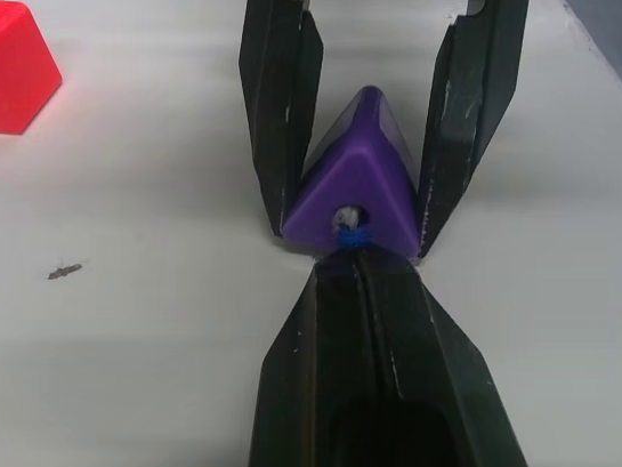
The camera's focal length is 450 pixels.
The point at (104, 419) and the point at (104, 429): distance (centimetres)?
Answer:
Around 0.2 centimetres
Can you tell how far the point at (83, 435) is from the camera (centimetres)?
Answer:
Around 8.7 centimetres
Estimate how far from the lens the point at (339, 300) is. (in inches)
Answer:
Around 2.8 inches
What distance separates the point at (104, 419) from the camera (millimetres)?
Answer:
Around 88 millimetres
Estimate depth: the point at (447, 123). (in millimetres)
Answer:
Around 93 millimetres
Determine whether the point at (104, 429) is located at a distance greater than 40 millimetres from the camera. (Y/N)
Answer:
Y
